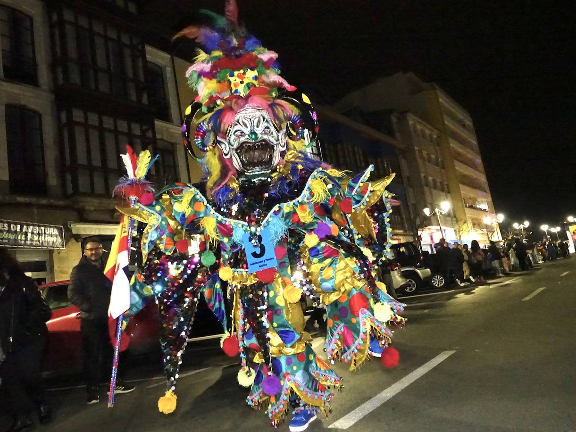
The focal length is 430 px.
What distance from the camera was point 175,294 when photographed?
3.18m

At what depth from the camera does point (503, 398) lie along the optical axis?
2824mm

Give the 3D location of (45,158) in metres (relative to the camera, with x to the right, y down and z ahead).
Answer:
(-7.05, -1.67, 12.19)

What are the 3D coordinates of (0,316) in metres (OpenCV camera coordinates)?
(-2.54, 0.89, 3.69)

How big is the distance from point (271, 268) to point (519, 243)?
17.3 meters

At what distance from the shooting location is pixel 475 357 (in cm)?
395

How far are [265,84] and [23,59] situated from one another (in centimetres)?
1245

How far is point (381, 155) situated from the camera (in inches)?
1202

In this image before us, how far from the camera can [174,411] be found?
355 cm

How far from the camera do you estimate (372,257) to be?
346 centimetres

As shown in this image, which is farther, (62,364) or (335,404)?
(62,364)

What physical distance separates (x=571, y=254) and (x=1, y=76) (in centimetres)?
4115

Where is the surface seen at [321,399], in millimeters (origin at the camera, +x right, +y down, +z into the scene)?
(209, 1129, 2632)

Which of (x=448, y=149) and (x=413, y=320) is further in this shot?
(x=448, y=149)

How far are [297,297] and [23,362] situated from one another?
2.82m

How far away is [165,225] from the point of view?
3.15 m

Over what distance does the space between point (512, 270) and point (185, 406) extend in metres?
17.2

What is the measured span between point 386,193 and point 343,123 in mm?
23384

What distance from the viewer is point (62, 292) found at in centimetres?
590

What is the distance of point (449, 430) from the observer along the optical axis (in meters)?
2.40

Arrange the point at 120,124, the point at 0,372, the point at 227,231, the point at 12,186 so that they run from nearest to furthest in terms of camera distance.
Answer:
the point at 227,231
the point at 0,372
the point at 12,186
the point at 120,124

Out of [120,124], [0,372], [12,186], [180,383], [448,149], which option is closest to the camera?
[0,372]

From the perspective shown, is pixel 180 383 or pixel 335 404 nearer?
pixel 335 404
